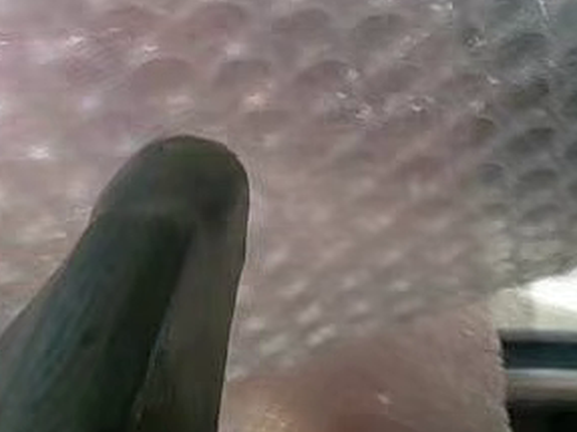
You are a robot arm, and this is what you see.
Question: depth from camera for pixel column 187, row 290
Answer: 0.072 m

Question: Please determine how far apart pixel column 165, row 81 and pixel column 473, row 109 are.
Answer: 0.047 m

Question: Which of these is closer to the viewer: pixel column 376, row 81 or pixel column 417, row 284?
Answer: pixel column 376, row 81

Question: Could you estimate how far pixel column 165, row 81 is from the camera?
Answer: 0.112 m

